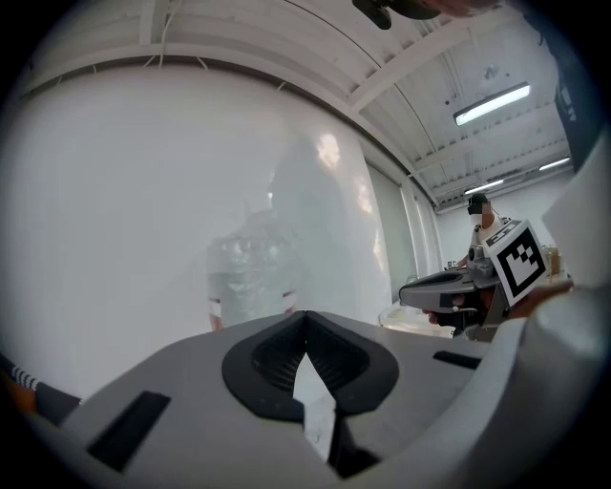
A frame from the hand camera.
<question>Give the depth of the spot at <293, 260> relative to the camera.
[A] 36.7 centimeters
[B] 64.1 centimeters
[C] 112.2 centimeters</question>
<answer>B</answer>
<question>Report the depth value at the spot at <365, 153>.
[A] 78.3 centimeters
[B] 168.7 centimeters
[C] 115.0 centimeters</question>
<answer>B</answer>
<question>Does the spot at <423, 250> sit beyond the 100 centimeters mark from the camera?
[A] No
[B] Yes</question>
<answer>B</answer>
